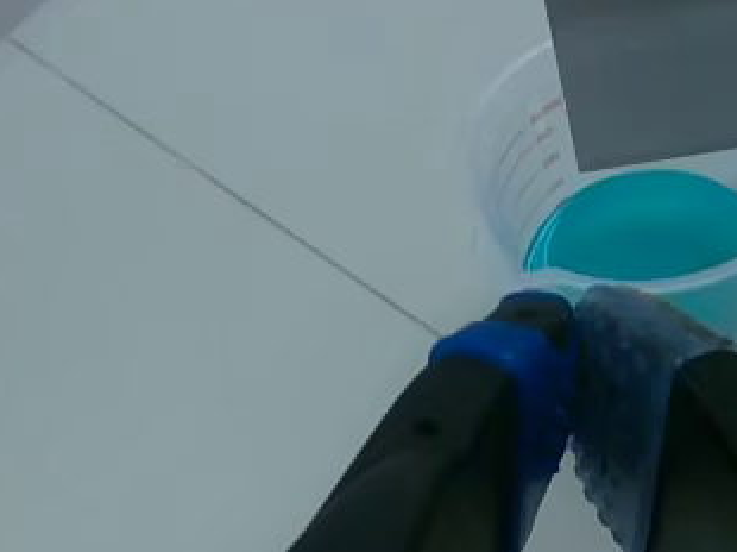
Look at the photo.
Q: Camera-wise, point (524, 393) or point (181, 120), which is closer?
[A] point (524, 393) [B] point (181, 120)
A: [A]
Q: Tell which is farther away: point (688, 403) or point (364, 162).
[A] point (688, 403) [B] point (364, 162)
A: [B]
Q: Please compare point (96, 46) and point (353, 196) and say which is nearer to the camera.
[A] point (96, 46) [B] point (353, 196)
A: [B]
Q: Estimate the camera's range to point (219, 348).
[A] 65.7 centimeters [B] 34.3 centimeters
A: [B]
